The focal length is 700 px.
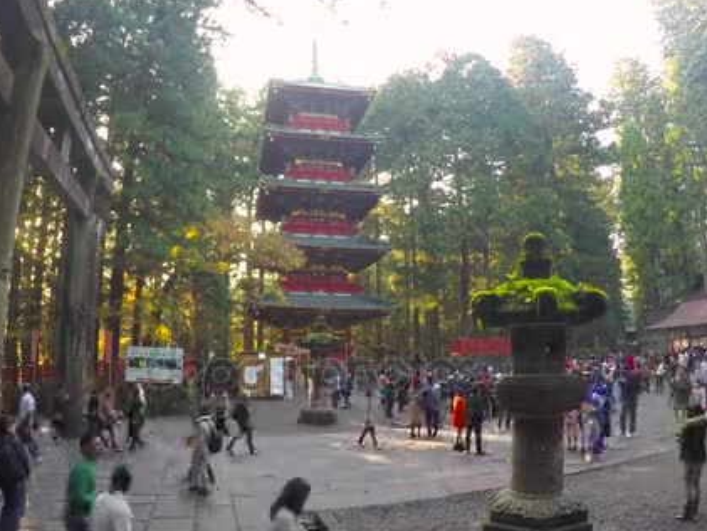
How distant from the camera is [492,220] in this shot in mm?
37592

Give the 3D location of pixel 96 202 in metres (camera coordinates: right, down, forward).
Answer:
(-6.08, -1.49, 16.24)

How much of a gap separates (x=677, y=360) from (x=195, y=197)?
61.2 feet

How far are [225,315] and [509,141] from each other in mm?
19926

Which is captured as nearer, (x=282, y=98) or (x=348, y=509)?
(x=348, y=509)

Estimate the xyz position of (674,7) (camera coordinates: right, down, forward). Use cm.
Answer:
(1674, -1349, 3779)

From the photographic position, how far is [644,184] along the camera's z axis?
42.0 m

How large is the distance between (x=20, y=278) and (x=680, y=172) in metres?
35.3

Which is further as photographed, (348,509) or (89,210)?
(89,210)

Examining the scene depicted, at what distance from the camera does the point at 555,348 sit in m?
7.56

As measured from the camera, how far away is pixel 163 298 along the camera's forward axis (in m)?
24.6

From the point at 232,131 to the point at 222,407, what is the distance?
22776 millimetres

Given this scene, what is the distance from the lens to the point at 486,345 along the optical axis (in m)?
32.0

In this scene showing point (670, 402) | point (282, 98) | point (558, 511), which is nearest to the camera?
point (558, 511)

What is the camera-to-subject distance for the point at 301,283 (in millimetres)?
33438

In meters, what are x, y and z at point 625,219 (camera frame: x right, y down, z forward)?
(16.52, -2.81, 43.76)

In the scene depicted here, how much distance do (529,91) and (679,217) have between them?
38.3 ft

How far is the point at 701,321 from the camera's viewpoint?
3292 cm

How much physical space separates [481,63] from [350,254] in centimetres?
1444

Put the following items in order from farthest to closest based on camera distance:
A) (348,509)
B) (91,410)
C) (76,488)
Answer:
(91,410), (348,509), (76,488)

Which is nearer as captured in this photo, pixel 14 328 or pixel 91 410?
pixel 91 410

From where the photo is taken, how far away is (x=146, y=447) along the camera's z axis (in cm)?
1408

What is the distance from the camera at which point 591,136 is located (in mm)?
42691
